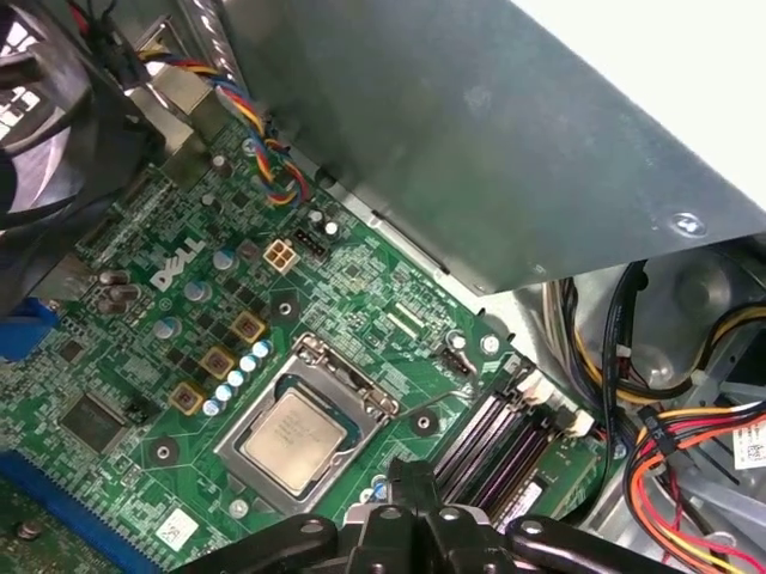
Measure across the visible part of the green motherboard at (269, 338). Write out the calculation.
Actual size ≈ 16.1 cm
Edges: (112, 528), (364, 224)
Size in the image = √((364 − 112)² + (528 − 224)²) = 395 px
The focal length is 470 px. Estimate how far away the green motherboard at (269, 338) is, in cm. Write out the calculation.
Depth = focal length × actual size / size in the image = 470 × 16.1 / 395 = 19.2 cm
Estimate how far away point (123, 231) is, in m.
0.197
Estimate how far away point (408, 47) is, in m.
0.093
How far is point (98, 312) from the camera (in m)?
0.193
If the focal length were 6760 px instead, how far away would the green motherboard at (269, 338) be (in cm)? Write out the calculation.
Depth = focal length × actual size / size in the image = 6760 × 16.1 / 395 = 275.5 cm
